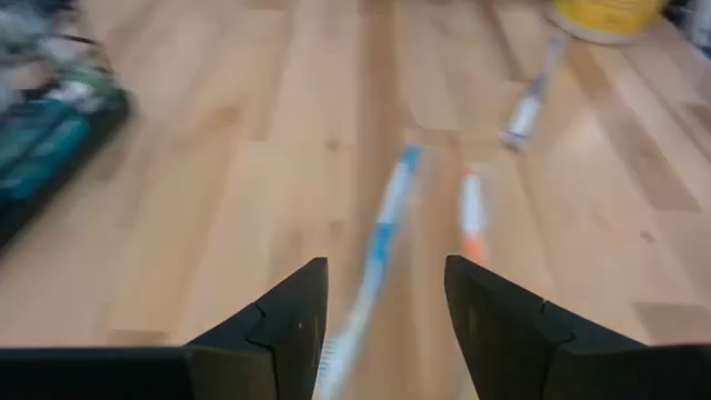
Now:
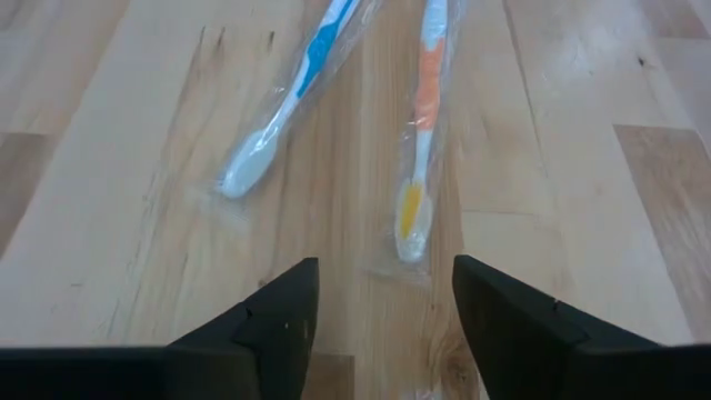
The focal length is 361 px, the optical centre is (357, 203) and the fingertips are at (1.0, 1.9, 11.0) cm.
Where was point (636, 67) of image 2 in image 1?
[643, 241]
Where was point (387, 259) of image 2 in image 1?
out of view
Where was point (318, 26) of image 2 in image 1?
[374, 222]
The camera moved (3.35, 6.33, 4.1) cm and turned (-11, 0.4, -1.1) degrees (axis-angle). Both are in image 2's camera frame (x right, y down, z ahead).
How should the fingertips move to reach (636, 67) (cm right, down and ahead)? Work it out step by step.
Same point in image 1: (643, 241)
Lens distortion: small
Corrected for the turn = (643, 241) rotated by (11, -0.4, 1.1) degrees = (638, 177)
Parallax in y = 177 - 67 = 110 px
Pixels from centre = 177 - 203 = -26 px
Depth = (focal length * move down - pixels from centre * move ahead) / parallax = (361 * 6.33 - (-26) * 4.1) / 110 = (2285.13 - (-106.6)) / 110 = 2391.73 / 110 = 21.7 cm
Right of the camera: about 17.0 cm
Down from the camera: about -8.4 cm
From the fingertips = (right, down, depth) - fingertips = (17.0, -8.4, 21.7) - (1.0, 1.9, 11.0) = (16.0, -10.3, 10.7) cm
Between the fingers? no
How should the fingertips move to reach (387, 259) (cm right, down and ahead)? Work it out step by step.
Same point in image 1: out of view, so can't triangulate
Depth: about 14.4 cm
Right of the camera = (x - centre x) * depth / focal length = (387 - 357) * 14.4 / 361 = 1.2 cm
Down from the camera = (y - centre y) * depth / focal length = (259 - 203) * 14.4 / 361 = 2.2 cm
From the fingertips = (right, down, depth) - fingertips = (1.2, 2.2, 14.4) - (1.0, 1.9, 11.0) = (0.2, 0.3, 3.4) cm
Between the fingers? no
